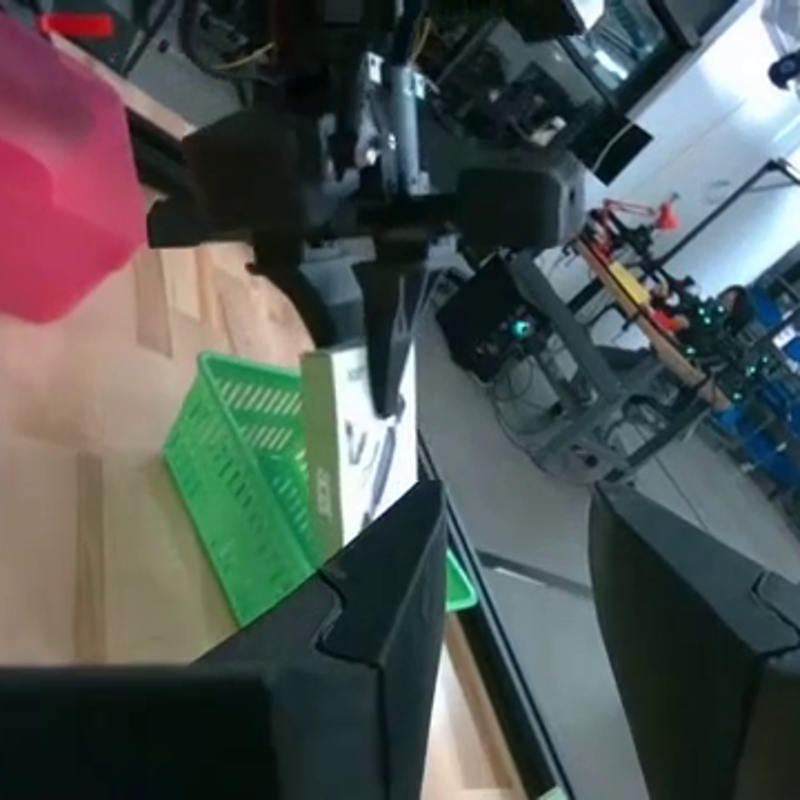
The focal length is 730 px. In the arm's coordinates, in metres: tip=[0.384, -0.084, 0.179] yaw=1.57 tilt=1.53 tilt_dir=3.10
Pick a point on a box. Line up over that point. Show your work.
Box: pixel (361, 447)
Spot straight below the gripper: below the image
Error right in the image ≈ 0.016 m
Error up in the image ≈ 0.182 m
Image right, in the arm's axes = (cos(yaw), sin(yaw)) = (cos(1.57), sin(1.57)) = (0.001, 1.000)
Image up, in the arm's axes = (-sin(yaw), cos(yaw)) = (-1.000, 0.001)
Move = error right × image right + error up × image up = 0.016 × (0.001, 1.000) + 0.182 × (-1.000, 0.001) = (-0.182, 0.016) m
New position = tip + move = (0.384, -0.084) + (-0.182, 0.016) = (0.202, -0.068) m
Length of the move = √((-0.182)² + 0.016²) = 0.183 m
Lined up before moving (within 0.02 m)? 0.183 ≥ 0.02, so no
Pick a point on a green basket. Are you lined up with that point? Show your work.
Green basket: pixel (236, 463)
Spot straight below the gripper: below the image
Error right in the image ≈ -0.018 m
Error up in the image ≈ 0.198 m
Image right, in the arm's axes = (cos(yaw), sin(yaw)) = (cos(1.57), sin(1.57)) = (0.001, 1.000)
Image up, in the arm's axes = (-sin(yaw), cos(yaw)) = (-1.000, 0.001)
Move = error right × image right + error up × image up = -0.018 × (0.001, 1.000) + 0.198 × (-1.000, 0.001) = (-0.198, -0.018) m
New position = tip + move = (0.384, -0.084) + (-0.198, -0.018) = (0.186, -0.102) m
Length of the move = √((-0.198)² + (-0.018)²) = 0.199 m
Lined up (within 0.02 m)? 0.199 ≥ 0.02, so no
